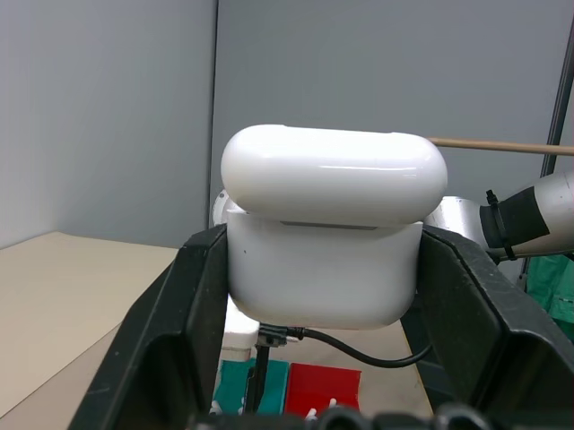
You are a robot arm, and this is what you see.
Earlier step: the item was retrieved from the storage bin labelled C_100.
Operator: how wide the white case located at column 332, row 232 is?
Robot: 1.9 in.
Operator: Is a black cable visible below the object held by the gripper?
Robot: Yes, it is.
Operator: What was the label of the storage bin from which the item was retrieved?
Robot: C_100
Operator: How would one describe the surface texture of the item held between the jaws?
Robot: Its surface is smooth and glossy, with visible light reflections.
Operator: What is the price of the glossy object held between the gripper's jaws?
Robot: The photo cannot show this.
